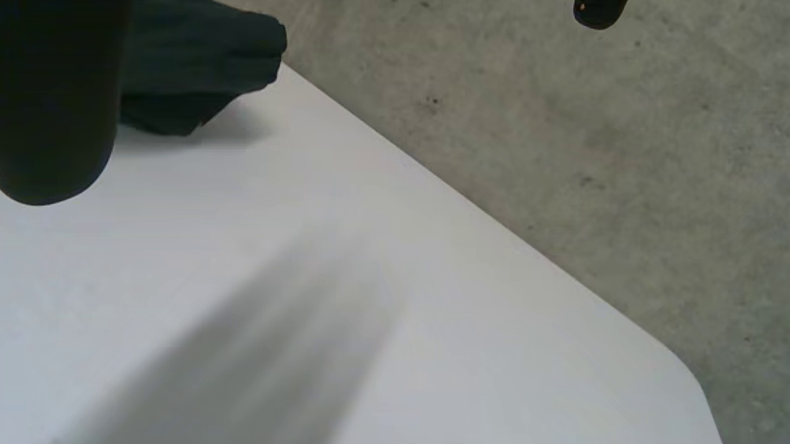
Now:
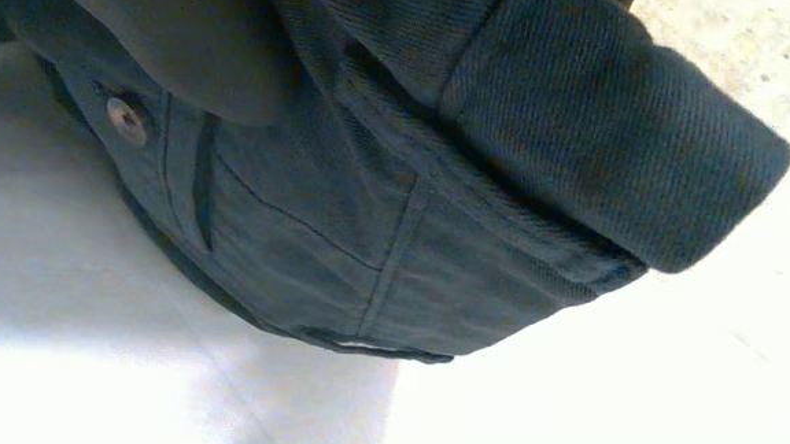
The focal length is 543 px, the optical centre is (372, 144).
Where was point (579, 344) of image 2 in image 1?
[284, 212]
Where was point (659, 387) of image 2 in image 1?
[361, 240]
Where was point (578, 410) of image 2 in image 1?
[257, 265]
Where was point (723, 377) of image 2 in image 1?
[436, 228]
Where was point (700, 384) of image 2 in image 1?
[409, 235]
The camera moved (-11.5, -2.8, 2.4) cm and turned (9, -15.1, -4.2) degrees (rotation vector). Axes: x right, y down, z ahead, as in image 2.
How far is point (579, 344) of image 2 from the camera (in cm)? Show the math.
In image 1: (284, 212)
Lens distortion: small
Corrected for the turn = (284, 212) rotated by (-9, 15.1, 4.2) degrees = (420, 299)
Parallax in x = 420 - 579 = -159 px
Pixels from centre = 420 - 372 = 48 px
Depth = (focal length * move right - pixels from centre * move ahead) / parallax = (543 * (-11.5) - 48 * 2.4) / (-159) = (-6244.5 - 115.2) / (-159) = -6359.7 / (-159) = 40.0 cm
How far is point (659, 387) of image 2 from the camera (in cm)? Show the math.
In image 1: (361, 240)
Lens distortion: small
Corrected for the turn = (361, 240) rotated by (-9, 15.1, 4.2) degrees = (499, 340)
Parallax in x = 499 - 659 = -160 px
Pixels from centre = 499 - 372 = 127 px
Depth = (focal length * move right - pixels from centre * move ahead) / parallax = (543 * (-11.5) - 127 * 2.4) / (-160) = (-6244.5 - 304.8) / (-160) = -6549.3 / (-160) = 40.9 cm
